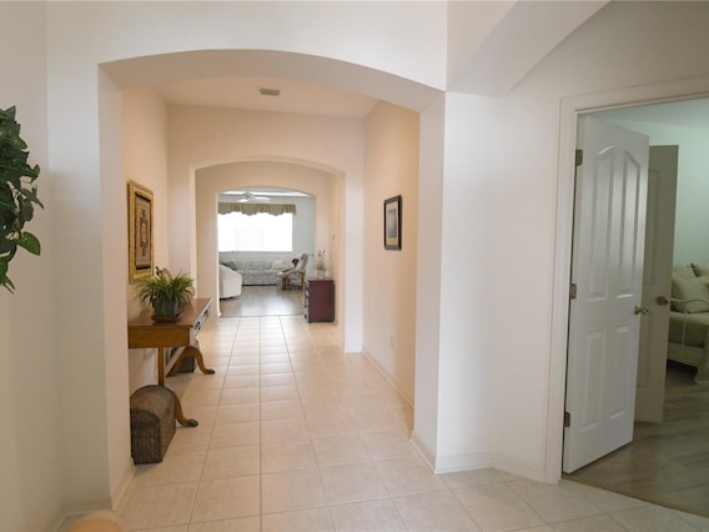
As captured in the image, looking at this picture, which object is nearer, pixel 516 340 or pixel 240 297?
pixel 516 340

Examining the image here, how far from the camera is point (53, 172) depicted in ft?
5.44

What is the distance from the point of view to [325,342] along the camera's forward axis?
16.3 feet

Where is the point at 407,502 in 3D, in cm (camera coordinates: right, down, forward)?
(28, 127, 198)

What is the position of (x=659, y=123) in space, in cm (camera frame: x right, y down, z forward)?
(298, -140, 374)

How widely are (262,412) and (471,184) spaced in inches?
91.4

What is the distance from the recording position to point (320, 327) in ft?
19.0

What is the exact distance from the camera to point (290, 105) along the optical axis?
3976 mm

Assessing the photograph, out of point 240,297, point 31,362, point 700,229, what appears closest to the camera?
point 31,362

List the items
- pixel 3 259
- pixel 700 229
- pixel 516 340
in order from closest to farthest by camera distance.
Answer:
1. pixel 3 259
2. pixel 516 340
3. pixel 700 229

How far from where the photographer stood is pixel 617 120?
317 cm

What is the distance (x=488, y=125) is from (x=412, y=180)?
1.03 meters

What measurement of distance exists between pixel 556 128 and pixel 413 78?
2.71ft

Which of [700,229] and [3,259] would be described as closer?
[3,259]

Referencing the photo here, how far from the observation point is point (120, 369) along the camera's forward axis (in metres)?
1.95

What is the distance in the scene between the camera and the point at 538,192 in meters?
2.12

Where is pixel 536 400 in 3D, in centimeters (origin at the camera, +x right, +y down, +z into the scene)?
(105, 78, 219)

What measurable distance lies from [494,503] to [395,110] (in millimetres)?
3182

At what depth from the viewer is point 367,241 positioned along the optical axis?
4.43m

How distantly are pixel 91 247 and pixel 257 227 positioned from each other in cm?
1010

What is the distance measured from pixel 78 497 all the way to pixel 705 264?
6.02m

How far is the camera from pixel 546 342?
7.03ft

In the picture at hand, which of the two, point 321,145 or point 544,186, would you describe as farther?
point 321,145
